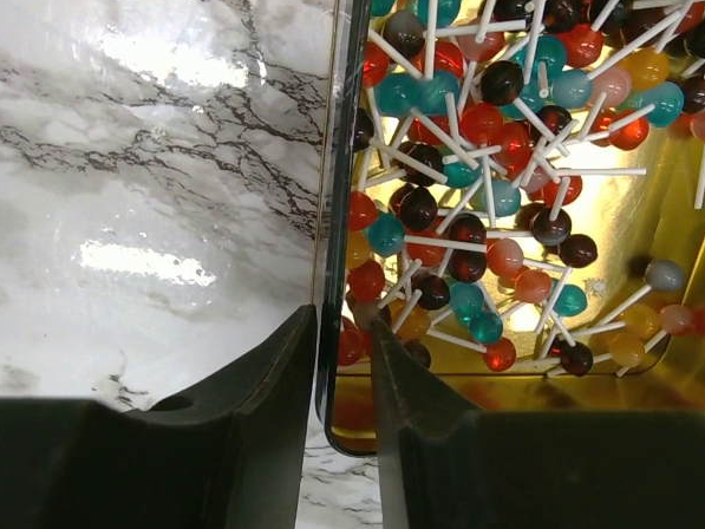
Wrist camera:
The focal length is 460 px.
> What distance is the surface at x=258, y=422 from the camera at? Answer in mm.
78 millimeters
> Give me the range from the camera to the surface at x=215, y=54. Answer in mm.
152 millimeters
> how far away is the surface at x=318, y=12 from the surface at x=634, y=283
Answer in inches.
6.7 inches
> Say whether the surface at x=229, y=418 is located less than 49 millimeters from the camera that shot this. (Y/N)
N
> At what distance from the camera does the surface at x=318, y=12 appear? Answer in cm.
15.3 centimeters
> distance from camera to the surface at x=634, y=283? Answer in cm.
20.2 centimeters
